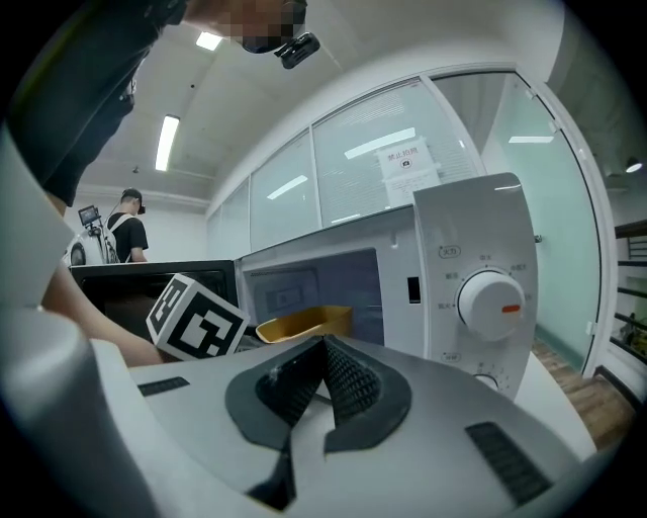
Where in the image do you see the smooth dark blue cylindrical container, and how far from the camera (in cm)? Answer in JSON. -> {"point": null, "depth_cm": null}
hey which is further back, the container or the spot at pixel (246, 232)
Answer in JSON. -> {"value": "spot at pixel (246, 232)"}
